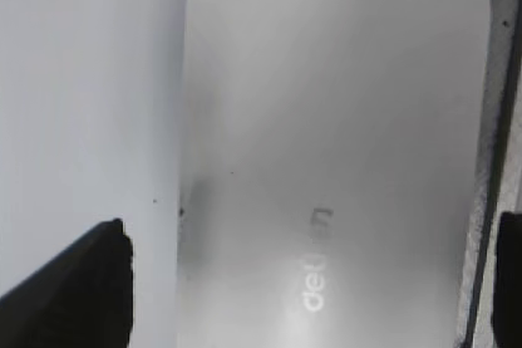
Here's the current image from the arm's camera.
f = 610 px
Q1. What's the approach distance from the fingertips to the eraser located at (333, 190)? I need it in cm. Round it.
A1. 2 cm

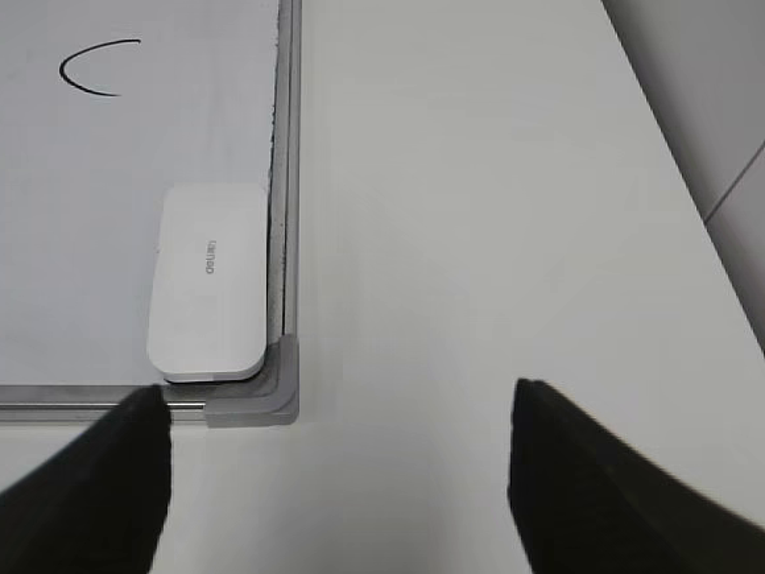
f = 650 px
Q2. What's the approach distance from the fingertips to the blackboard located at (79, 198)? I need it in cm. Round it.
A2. 31 cm

